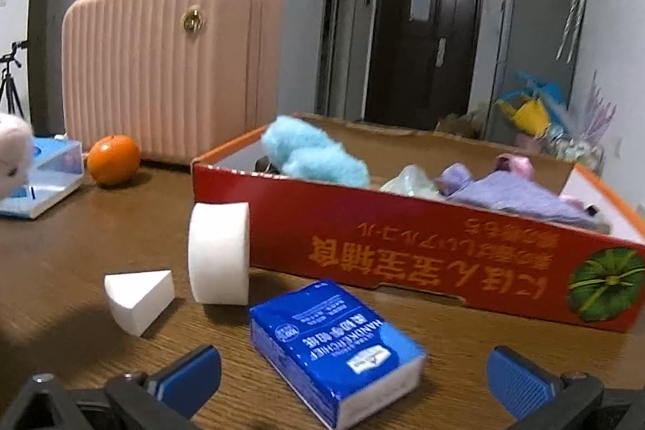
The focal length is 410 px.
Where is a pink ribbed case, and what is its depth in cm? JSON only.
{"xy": [167, 70], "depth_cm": 38.9}
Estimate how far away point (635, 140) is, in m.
1.25
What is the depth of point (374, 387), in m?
0.17
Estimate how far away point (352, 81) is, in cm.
399.5
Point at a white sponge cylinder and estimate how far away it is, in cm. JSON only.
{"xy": [219, 254], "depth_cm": 20.2}
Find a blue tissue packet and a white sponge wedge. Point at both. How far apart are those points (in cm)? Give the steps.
Blue tissue packet: at (338, 350), depth ~ 17.7 cm
White sponge wedge: at (139, 295), depth ~ 20.3 cm
Gap in the image plane ~ 11.3 cm
Depth gap = 20.3 - 17.7 = 2.6 cm
Distance = sqrt(gap in the image plane**2 + depth gap**2) = sqrt(11.3**2 + 2.6**2) = 11.6 cm
